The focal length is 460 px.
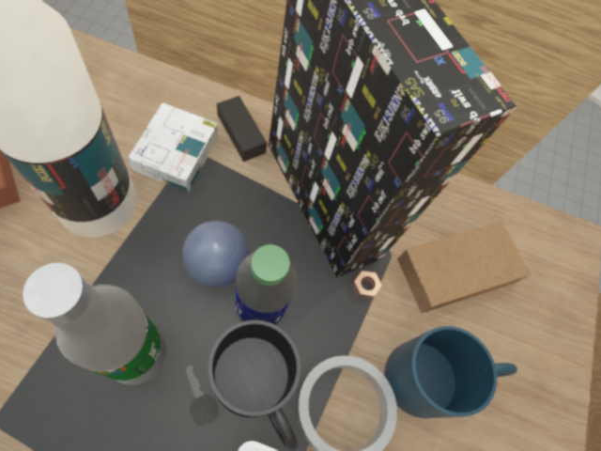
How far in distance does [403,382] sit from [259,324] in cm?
14.3

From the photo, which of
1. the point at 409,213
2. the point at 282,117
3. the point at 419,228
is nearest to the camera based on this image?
the point at 409,213

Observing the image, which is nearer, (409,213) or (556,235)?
(409,213)

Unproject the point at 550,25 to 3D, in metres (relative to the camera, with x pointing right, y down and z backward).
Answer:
(0.372, -0.297, -0.701)

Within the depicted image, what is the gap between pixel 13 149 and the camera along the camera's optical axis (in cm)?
33.4

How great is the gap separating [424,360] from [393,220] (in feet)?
0.584

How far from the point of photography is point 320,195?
46.3 cm

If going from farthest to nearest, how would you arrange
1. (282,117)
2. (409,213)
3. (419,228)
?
(419,228)
(282,117)
(409,213)

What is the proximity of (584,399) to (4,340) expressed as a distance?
0.594 metres

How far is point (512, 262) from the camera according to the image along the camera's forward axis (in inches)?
20.13

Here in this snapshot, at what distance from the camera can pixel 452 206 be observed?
1.861ft

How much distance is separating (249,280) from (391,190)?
0.135 meters

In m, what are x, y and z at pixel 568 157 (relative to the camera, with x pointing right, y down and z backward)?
(0.963, -0.245, -1.699)

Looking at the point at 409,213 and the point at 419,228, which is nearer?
the point at 409,213

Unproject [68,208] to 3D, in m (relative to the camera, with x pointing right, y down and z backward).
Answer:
(-0.220, -0.016, -0.423)

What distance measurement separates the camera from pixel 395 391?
446 mm

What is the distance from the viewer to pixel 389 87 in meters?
0.288

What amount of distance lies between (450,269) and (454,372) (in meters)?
0.106

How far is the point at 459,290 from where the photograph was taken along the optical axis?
489mm

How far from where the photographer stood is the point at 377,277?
50.1cm

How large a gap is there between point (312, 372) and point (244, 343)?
75mm

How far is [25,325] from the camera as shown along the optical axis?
443 mm
